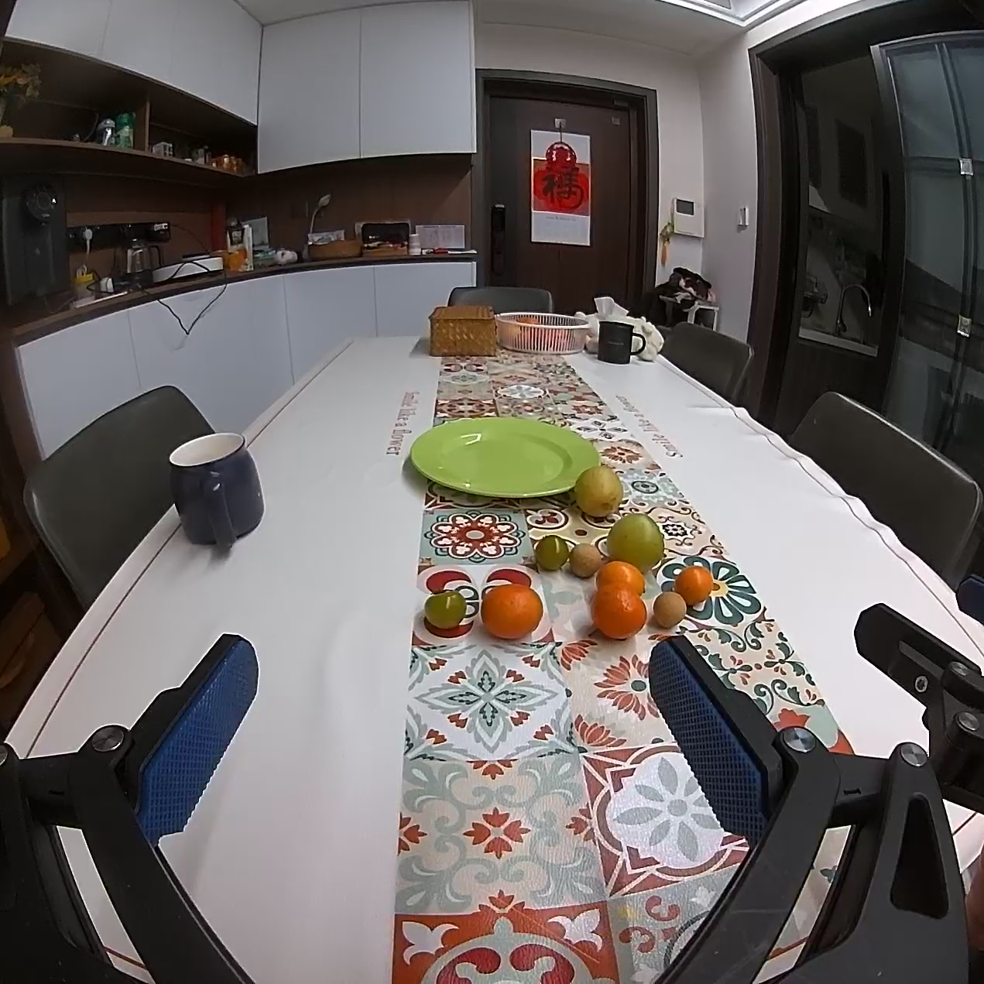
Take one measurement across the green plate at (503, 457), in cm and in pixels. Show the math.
True span: about 21.9 cm
Opposite edges: (410, 457), (598, 457)
Apparent span = 598 - 410 = 188 px
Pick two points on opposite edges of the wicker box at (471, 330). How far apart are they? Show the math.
True span: about 15.4 cm
Opposite edges: (430, 330), (495, 330)
Apparent span = 495 - 430 = 65 px
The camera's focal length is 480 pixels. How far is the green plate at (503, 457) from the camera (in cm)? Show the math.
Distance = focal length * true span / apparent span = 480 * 21.9 / 188 = 55.9 cm
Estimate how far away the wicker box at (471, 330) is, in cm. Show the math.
Distance = focal length * true span / apparent span = 480 * 15.4 / 65 = 113.7 cm
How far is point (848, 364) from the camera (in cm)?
174.2
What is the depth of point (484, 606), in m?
0.32
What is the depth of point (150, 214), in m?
1.38
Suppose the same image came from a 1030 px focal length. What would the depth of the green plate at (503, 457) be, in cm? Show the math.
Distance = focal length * true span / apparent span = 1030 * 21.9 / 188 = 120.0 cm
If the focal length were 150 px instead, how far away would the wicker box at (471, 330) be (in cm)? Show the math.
Distance = focal length * true span / apparent span = 150 * 15.4 / 65 = 35.5 cm
